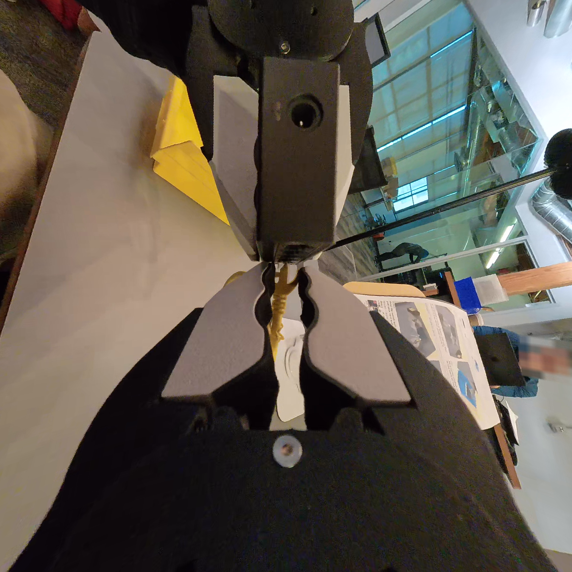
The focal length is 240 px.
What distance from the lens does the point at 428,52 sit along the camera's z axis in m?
4.140

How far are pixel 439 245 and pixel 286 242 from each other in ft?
19.190

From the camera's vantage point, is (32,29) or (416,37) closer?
(32,29)

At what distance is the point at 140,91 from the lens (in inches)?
15.76

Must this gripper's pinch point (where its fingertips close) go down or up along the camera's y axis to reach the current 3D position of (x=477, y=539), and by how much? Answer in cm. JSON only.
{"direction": "down", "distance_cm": 5.1}

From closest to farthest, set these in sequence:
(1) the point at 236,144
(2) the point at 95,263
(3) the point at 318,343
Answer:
(3) the point at 318,343 → (1) the point at 236,144 → (2) the point at 95,263

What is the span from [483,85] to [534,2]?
157.5 cm

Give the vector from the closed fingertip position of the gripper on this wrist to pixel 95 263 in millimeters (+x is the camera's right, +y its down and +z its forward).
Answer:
(-225, -17, 140)

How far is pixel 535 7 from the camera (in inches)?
101.44

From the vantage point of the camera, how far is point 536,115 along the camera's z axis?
8.249 ft

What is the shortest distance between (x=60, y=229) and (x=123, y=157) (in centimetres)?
14.9

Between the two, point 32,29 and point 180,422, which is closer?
point 180,422

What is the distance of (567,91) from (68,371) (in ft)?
13.962

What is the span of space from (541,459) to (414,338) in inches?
181.76

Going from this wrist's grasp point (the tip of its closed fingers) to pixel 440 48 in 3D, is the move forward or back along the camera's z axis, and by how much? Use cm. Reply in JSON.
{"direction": "forward", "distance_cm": 393.1}

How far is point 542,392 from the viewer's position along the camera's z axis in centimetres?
332.8

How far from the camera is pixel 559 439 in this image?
10.300ft

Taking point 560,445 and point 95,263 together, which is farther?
point 560,445

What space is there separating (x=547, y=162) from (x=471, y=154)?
4.076m

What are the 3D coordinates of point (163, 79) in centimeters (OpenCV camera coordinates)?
(-23.1, -38.8, 45.1)

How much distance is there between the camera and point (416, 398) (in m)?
0.063

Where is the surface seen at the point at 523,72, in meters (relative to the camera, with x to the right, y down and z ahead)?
(2.645, -2.373, 2.668)

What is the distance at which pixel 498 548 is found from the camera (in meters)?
0.038

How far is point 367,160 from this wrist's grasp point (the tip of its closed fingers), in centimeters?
143.0

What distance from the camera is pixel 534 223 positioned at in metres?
3.270

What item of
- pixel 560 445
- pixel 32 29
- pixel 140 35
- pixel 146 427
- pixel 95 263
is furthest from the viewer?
pixel 560 445

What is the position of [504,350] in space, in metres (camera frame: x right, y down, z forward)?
(1.380, 0.405, 1.514)
